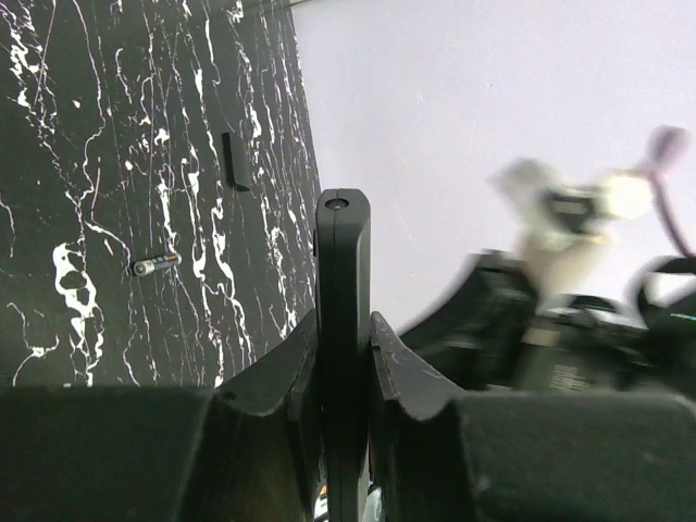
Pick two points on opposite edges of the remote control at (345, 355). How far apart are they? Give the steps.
Physical size ≈ 1.2 cm
Edge pixels: (318, 355), (368, 355)
Size in the image = 368 − 318 = 50 px
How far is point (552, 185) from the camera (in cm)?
20.4
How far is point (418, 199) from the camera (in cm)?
82.0
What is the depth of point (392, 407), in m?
0.069
